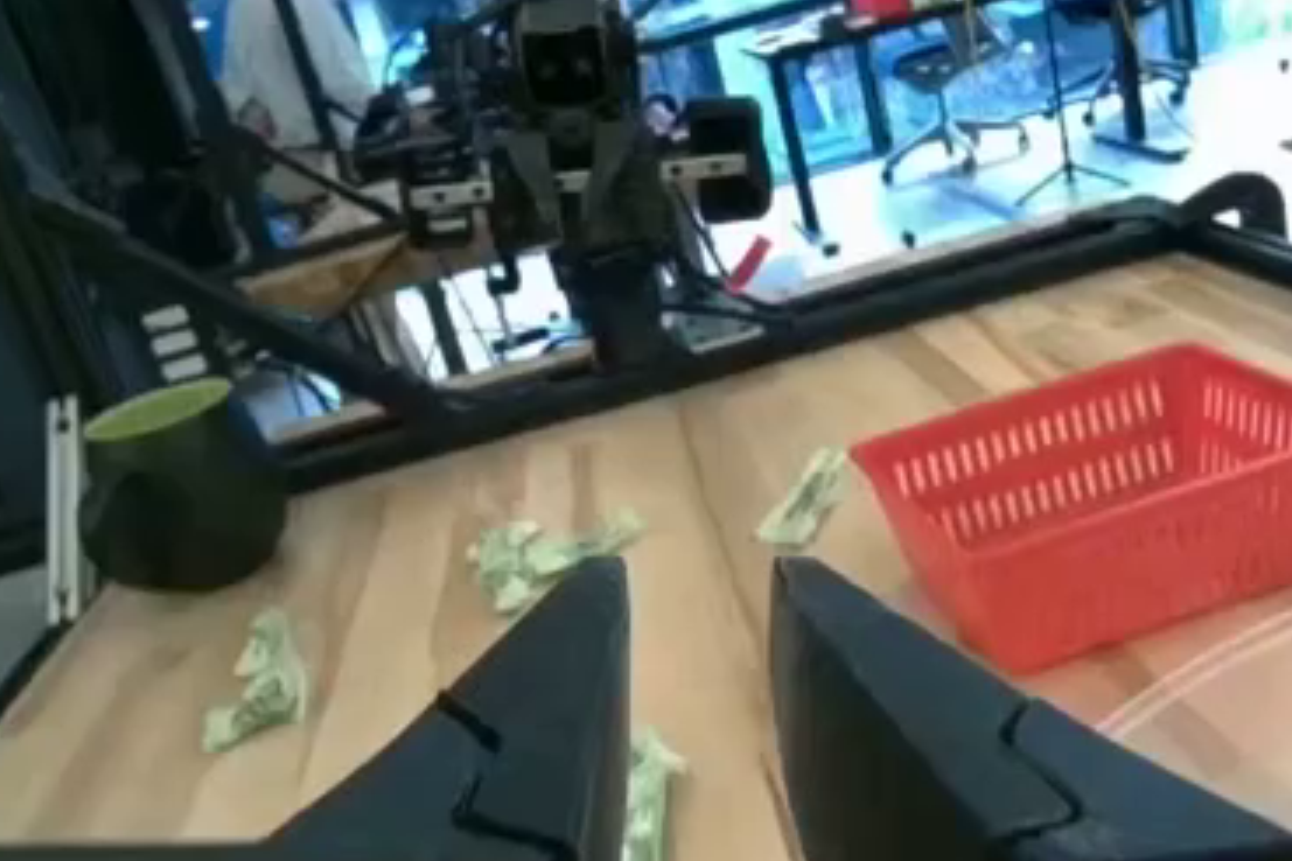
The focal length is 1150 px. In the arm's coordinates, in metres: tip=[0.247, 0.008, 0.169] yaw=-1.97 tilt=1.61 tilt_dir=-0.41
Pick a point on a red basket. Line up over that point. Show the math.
Red basket: at (1199, 446)
Going straight down, the gripper lands: below the picture
Gap right in the picture ~ 0.184 m
Gap up in the picture ~ 0.337 m
Picture right, in the arm's axes = (cos(yaw), sin(yaw)) = (cos(-1.97), sin(-1.97)) = (-0.389, -0.921)
Picture up, in the arm's axes = (-sin(yaw), cos(yaw)) = (0.921, -0.389)
Move = gap right * picture right + gap up * picture up = 0.184 * (-0.389, -0.921) + 0.337 * (0.921, -0.389) = (0.239, -0.301) m
New position = tip + move = (0.247, 0.008) + (0.239, -0.301) = (0.486, -0.293) m
Distance to move = sqrt(0.239**2 + (-0.301)**2) = 0.384 m
Lined up already (within 0.02 m)? 0.384 >= 0.02, so no
